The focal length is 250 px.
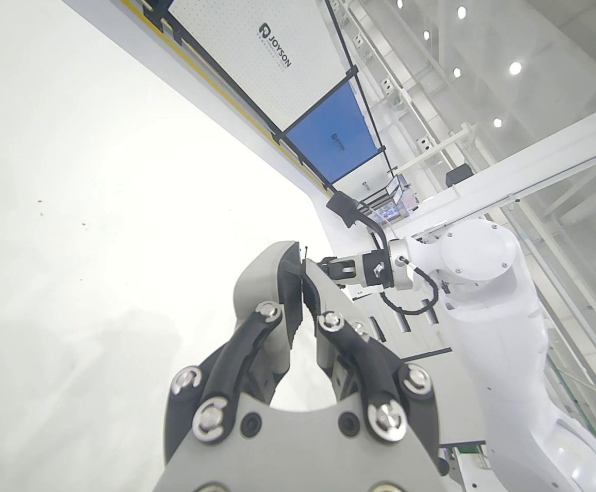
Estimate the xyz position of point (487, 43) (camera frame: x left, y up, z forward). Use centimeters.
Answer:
(-249.3, 267.9, 307.3)

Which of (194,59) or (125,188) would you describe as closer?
(125,188)

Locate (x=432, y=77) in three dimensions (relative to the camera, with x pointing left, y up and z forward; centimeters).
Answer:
(-244.7, 307.0, 435.3)

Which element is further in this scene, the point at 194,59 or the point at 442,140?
the point at 442,140

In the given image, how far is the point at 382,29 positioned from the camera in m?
4.53

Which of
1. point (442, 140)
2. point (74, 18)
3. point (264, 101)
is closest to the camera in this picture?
point (74, 18)

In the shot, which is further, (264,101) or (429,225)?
(429,225)

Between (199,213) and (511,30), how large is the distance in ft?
14.25

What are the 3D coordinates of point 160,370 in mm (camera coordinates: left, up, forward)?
(116, -105, 191)

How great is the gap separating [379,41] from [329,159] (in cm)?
346.3

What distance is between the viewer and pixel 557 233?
11.296 feet

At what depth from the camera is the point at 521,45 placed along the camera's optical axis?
267.1 cm

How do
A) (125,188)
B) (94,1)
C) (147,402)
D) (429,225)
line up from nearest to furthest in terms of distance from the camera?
(147,402)
(125,188)
(94,1)
(429,225)

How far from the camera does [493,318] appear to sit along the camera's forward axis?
0.26 meters

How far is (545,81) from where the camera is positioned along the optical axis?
2604 mm

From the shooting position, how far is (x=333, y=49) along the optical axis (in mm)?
1882

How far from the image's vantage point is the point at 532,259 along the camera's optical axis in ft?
12.21

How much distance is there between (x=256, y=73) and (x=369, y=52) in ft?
12.62

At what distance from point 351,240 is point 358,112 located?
169.0 centimetres

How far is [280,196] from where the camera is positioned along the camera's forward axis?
58.7 cm

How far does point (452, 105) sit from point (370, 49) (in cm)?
183.3

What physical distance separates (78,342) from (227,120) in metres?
1.96

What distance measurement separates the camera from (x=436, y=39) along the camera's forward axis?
12.792 feet
